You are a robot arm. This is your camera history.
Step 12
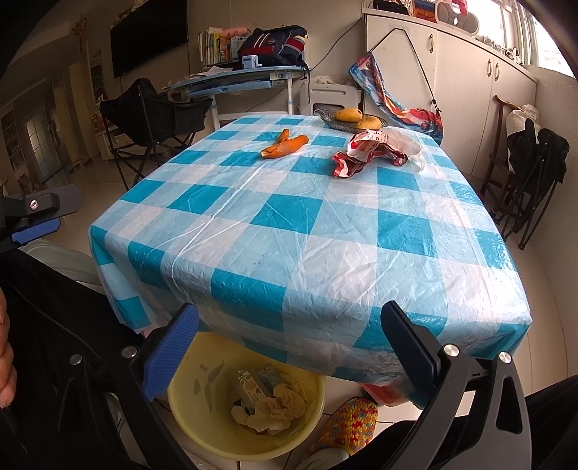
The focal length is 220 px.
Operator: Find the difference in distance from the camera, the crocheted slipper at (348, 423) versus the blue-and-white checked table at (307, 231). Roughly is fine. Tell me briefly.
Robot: 0.13 meters, approximately.
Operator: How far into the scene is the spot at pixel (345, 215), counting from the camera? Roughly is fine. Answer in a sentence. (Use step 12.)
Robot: I'd say 0.20 meters.
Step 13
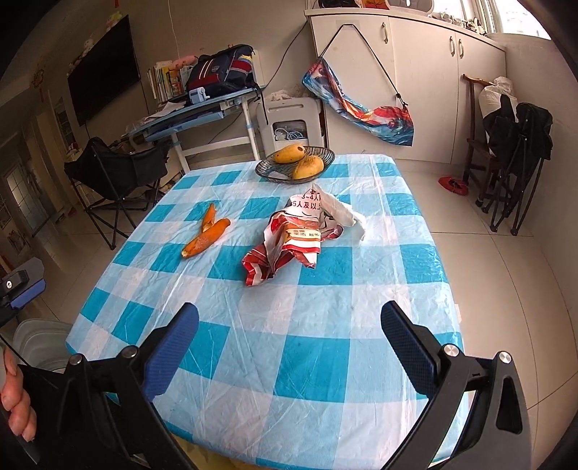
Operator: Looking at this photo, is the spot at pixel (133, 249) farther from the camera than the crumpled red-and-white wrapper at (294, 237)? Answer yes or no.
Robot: yes
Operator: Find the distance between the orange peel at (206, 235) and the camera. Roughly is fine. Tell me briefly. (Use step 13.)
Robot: 0.28 meters, roughly.
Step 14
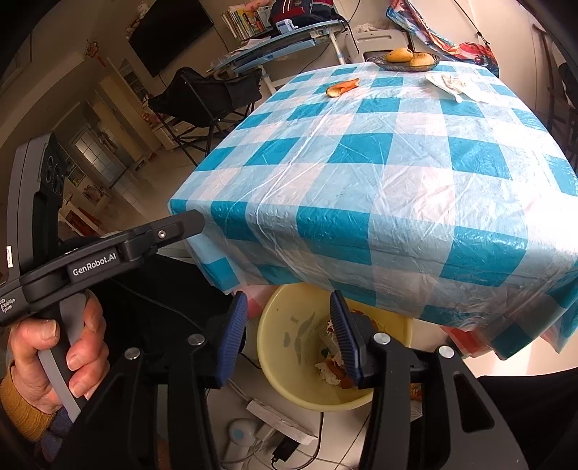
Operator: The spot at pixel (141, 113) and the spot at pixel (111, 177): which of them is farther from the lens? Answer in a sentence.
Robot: The spot at pixel (111, 177) is further away.
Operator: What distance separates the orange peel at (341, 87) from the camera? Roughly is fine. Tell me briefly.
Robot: Approximately 0.28 meters.
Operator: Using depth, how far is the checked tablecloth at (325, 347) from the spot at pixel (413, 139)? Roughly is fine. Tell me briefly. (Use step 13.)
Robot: Straight line: 1.28 meters.
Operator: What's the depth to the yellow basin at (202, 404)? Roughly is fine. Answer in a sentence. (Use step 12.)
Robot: That's 0.28 meters.
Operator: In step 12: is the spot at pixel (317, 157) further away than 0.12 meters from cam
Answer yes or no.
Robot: yes
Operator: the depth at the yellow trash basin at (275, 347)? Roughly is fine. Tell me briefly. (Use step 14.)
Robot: Estimated at 0.32 meters.
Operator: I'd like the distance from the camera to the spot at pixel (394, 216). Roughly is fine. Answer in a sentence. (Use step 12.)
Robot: It's 0.19 meters away.
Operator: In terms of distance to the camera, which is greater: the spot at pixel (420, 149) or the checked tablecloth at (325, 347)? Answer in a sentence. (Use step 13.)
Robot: It's the spot at pixel (420, 149).
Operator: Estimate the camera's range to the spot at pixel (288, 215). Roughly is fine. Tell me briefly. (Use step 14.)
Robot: 0.17 meters.
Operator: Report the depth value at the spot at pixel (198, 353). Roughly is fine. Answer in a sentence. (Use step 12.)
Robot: It's roughly 0.30 meters from the lens.
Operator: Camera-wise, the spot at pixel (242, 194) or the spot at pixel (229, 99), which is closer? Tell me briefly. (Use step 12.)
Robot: The spot at pixel (242, 194).
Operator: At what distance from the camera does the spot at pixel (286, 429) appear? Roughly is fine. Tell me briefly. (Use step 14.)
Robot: About 0.35 meters from the camera.
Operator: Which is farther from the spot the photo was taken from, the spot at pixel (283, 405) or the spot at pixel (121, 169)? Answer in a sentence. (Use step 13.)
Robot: It would be the spot at pixel (121, 169).
